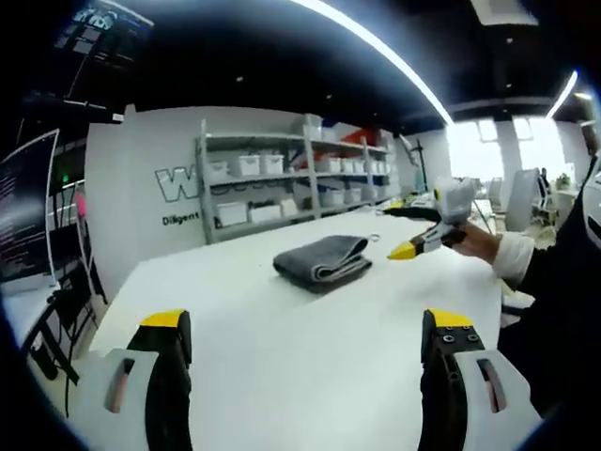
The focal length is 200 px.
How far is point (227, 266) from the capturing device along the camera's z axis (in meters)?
0.614

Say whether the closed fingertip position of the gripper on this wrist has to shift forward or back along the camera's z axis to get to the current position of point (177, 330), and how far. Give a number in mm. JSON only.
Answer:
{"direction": "back", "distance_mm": 47}

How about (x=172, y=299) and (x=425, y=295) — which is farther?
(x=172, y=299)

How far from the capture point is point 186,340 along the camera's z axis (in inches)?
3.24

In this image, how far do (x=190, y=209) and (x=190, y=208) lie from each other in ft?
0.043

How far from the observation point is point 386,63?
2026mm

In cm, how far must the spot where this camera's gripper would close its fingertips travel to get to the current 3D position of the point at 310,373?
12.4

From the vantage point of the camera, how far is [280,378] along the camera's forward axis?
0.171 meters

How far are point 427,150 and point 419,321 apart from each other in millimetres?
6018

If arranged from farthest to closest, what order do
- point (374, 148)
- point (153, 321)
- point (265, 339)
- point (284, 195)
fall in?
point (374, 148)
point (284, 195)
point (265, 339)
point (153, 321)

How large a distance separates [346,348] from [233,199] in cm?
288.9

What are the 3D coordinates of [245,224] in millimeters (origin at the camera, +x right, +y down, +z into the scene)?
(-744, -12, 2467)

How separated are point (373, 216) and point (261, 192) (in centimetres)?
222.4

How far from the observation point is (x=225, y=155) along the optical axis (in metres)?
2.643

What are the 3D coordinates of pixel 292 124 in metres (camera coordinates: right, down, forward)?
(-0.201, -1.759, 3.178)

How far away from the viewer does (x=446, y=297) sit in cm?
25.3

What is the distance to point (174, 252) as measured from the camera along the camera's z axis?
230.2 centimetres

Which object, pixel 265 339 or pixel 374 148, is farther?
pixel 374 148

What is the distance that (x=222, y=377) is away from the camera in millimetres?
169

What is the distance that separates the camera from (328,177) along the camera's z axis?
3.843 metres

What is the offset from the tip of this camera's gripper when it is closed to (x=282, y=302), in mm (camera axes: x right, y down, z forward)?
(-39, 95, 232)

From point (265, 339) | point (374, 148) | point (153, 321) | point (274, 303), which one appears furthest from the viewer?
point (374, 148)

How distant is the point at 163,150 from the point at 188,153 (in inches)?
14.96

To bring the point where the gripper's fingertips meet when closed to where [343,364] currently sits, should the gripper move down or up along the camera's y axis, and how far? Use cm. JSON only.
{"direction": "down", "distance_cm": 10.7}

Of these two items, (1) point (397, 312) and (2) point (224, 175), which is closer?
(1) point (397, 312)

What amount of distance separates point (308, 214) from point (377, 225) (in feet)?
6.502

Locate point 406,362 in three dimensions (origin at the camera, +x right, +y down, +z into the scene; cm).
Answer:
(11.3, 15.1, 15.9)
